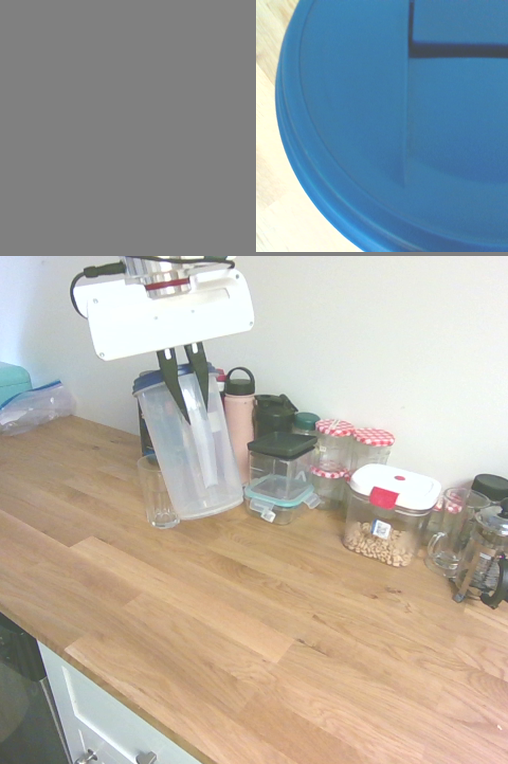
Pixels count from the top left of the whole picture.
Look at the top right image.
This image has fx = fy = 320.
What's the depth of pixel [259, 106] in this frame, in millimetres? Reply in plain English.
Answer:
From the lens, pixel [259, 106] is about 386 mm away.
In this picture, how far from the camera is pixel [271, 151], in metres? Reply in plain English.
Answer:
The range from the camera to pixel [271, 151] is 0.390 m.
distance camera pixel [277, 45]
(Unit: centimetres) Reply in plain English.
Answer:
Relative to the camera, pixel [277, 45] sits at a depth of 38.6 cm.
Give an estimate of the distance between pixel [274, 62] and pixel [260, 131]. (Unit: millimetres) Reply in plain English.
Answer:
The actual distance between pixel [274, 62] and pixel [260, 131] is close to 84 mm.
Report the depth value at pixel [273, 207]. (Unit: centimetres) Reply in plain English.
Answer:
From where the picture was taken, pixel [273, 207] is about 39.3 cm away.
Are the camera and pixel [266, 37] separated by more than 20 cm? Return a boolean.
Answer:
True
